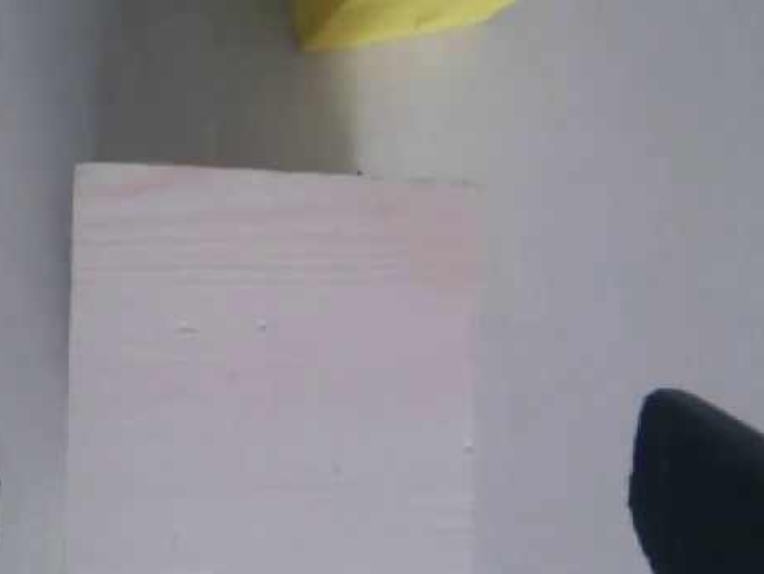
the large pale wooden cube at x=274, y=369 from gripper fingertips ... 43 mm
